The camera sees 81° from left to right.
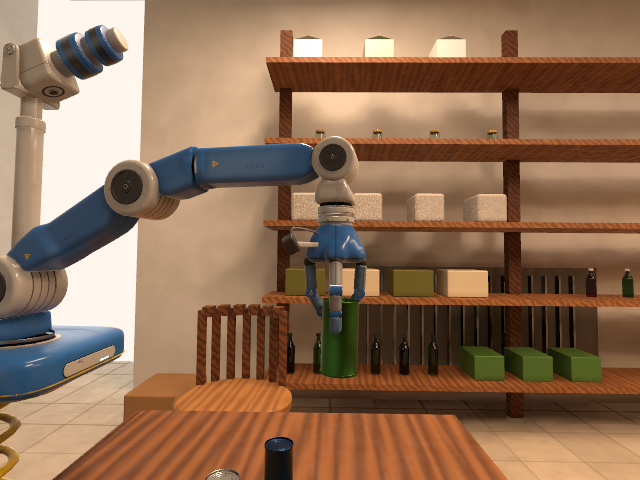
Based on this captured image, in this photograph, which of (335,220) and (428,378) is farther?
(428,378)

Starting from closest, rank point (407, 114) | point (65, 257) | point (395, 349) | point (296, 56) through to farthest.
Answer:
point (65, 257)
point (296, 56)
point (395, 349)
point (407, 114)

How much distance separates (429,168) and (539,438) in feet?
7.531

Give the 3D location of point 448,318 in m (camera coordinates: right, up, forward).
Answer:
(1.135, -0.693, 3.318)

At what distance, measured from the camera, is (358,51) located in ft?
11.615

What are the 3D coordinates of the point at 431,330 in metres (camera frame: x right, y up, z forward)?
(1.007, -0.818, 3.393)

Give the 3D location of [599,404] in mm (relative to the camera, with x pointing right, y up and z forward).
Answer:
(2470, -1454, 3319)

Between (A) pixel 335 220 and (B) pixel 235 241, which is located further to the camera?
(B) pixel 235 241

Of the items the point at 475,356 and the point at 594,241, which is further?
the point at 594,241

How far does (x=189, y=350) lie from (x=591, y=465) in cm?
311.1

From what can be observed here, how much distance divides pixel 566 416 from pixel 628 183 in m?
2.158

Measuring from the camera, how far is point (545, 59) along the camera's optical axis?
107.07 inches

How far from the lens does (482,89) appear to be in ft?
10.366

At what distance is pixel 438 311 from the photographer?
340.0cm

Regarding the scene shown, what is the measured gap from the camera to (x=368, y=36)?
3.545m

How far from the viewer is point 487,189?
11.363 feet

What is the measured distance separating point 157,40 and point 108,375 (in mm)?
3439

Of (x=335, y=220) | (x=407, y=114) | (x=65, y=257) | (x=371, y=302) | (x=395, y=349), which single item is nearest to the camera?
(x=335, y=220)

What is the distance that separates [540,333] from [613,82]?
2168 mm

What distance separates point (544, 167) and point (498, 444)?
2.407 metres

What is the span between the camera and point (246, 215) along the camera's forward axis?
11.435 ft

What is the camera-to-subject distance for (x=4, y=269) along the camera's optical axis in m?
0.660

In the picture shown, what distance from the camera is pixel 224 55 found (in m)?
3.558
